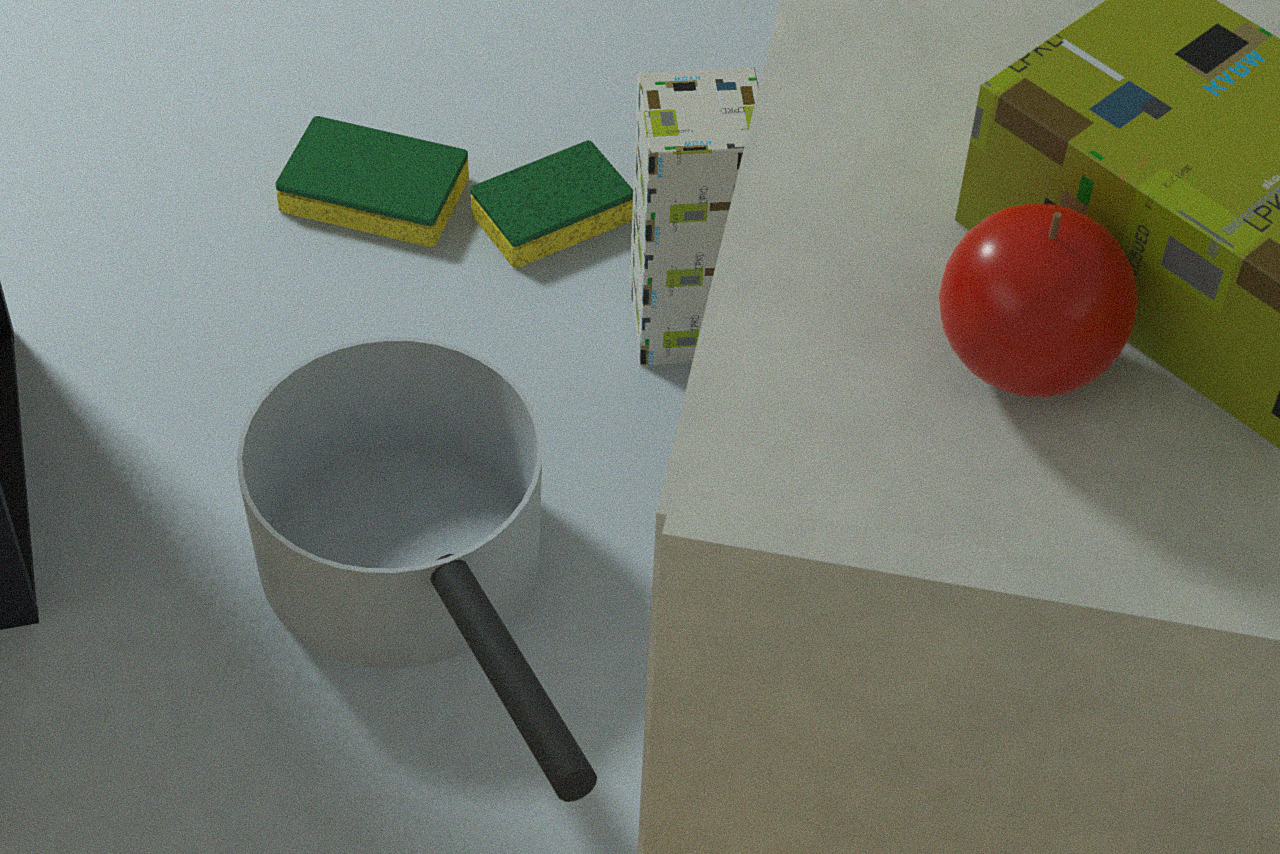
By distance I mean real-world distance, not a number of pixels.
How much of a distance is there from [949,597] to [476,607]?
1.654 ft

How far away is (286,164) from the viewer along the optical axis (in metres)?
1.514

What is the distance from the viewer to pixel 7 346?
1425mm

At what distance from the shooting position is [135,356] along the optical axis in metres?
1.437

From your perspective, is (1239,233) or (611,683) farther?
(611,683)

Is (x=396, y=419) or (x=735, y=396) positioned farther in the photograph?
(x=396, y=419)

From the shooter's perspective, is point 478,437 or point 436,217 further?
point 436,217

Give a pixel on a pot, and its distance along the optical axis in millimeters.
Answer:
[399, 497], 1366 millimeters

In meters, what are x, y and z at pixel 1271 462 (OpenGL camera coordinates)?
(0.210, -0.012, -0.760)

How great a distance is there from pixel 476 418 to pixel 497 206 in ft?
0.642

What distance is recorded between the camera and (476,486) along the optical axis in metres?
1.373

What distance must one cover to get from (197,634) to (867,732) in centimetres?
60.6

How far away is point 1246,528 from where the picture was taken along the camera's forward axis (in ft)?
2.433

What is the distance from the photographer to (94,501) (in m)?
1.362

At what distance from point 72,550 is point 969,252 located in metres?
0.748

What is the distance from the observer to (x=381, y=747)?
125.9cm

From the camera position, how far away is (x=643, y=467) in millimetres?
1391

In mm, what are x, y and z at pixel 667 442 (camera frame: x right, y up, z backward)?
(17, -10, -1404)
